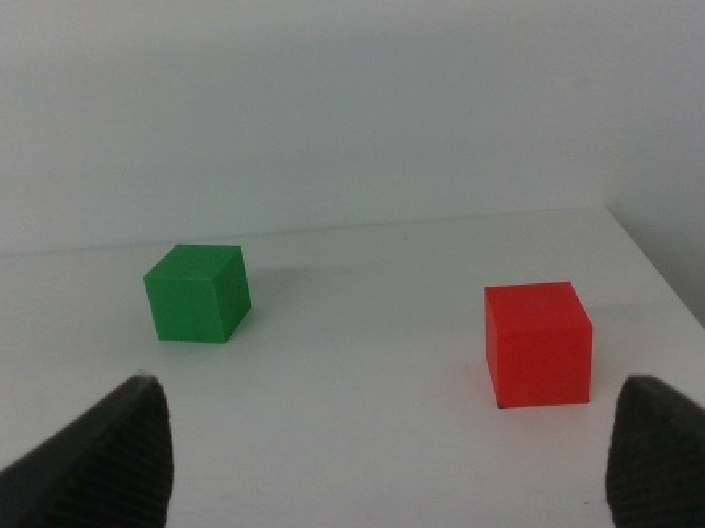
Find the left/right offset of the cube at 538,324 relative to the tips of the gripper.
Answer: right: 9.2 centimeters
If I'm looking through this camera, how far away is the cube at 538,324?
Answer: approximately 38.1 centimeters
